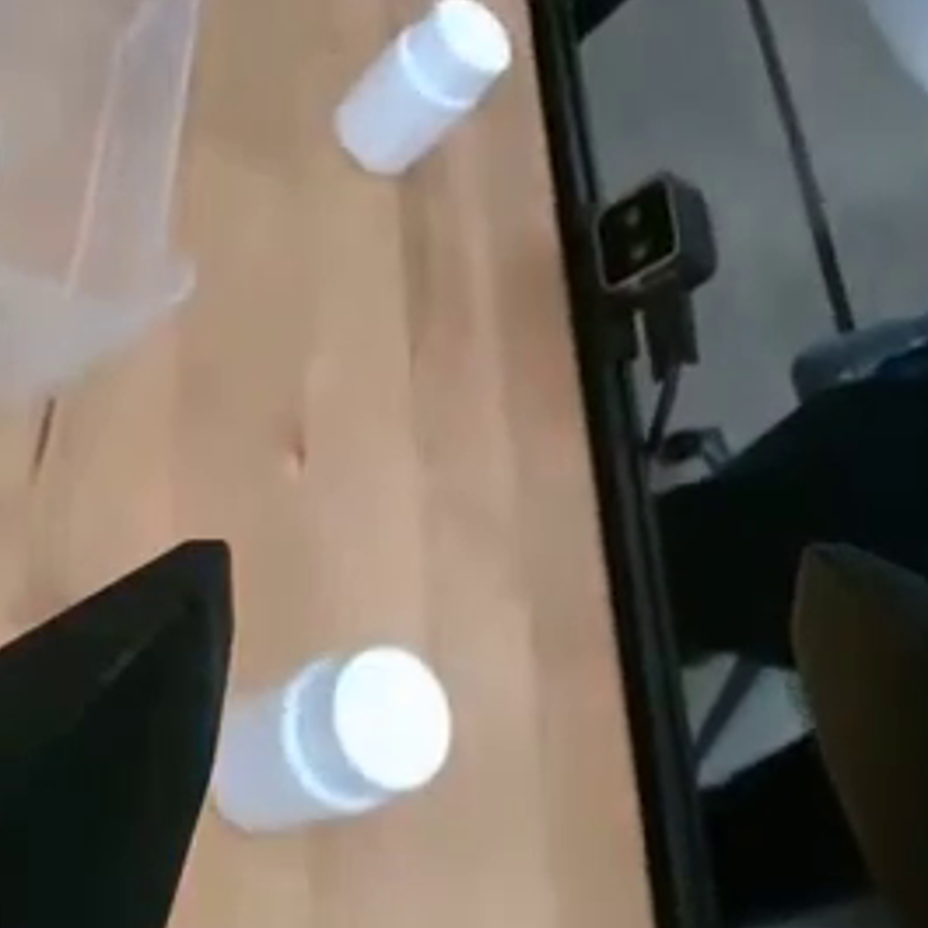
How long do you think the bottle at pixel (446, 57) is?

8.0 cm.

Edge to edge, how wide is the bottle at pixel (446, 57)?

3.9 cm.

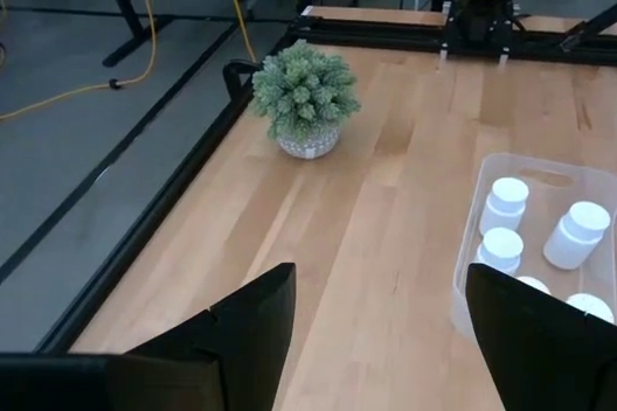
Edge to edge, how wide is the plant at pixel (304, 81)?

14.1 cm.

